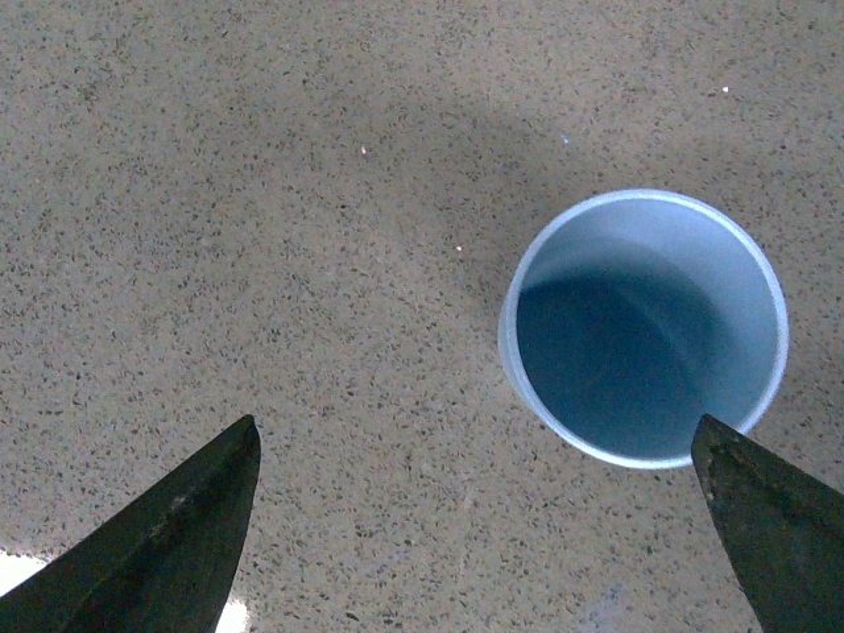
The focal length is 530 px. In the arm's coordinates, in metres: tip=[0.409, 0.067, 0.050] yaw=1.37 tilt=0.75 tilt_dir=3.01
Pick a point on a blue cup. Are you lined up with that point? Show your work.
Blue cup: at (642, 323)
Spot straight below the gripper: (456, 439)
Gap right in the picture ~ 0.084 m
Gap up in the picture ~ 0.052 m
Picture right, in the arm's axes = (cos(yaw), sin(yaw)) = (cos(1.37), sin(1.37)) = (0.199, 0.980)
Picture up, in the arm's axes = (-sin(yaw), cos(yaw)) = (-0.980, 0.199)
Move = gap right * picture right + gap up * picture up = 0.084 * (0.199, 0.980) + 0.052 * (-0.980, 0.199) = (-0.034, 0.093) m
Target = tip + move = (0.409, 0.067) + (-0.034, 0.093) = (0.375, 0.160) m
Distance to move = sqrt((-0.034)**2 + 0.093**2) = 0.099 m
Lined up (within 0.02 m)? 0.099 >= 0.02, so no
